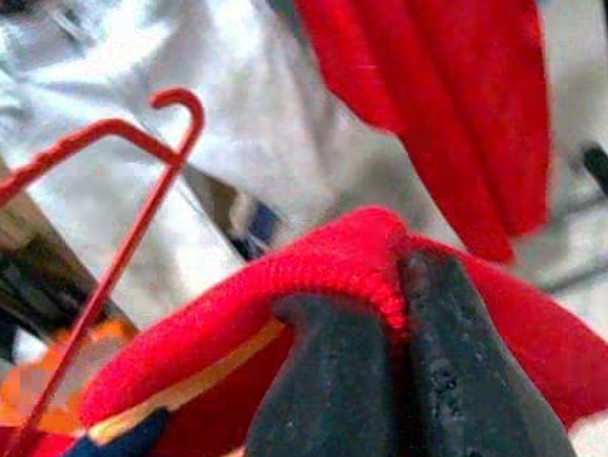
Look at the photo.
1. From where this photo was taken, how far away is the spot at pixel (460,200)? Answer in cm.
About 71.4 cm from the camera.
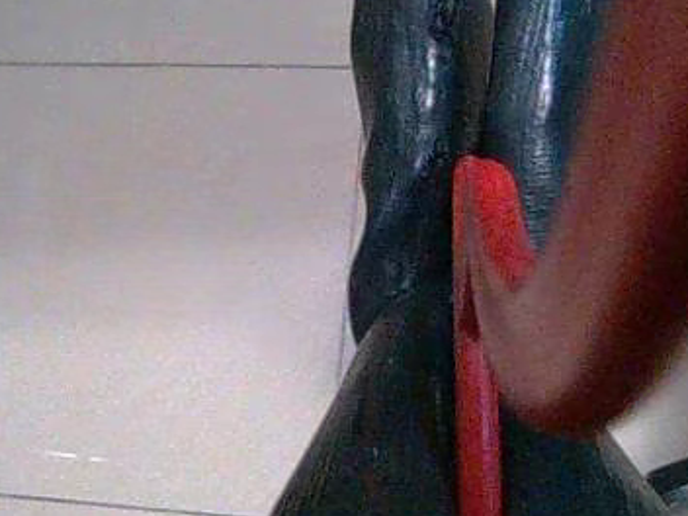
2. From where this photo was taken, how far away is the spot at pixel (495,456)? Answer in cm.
About 6.2 cm from the camera.
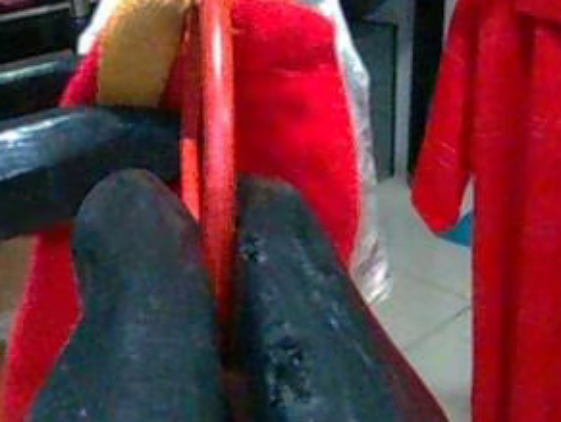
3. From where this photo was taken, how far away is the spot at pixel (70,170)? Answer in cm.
About 14.7 cm from the camera.
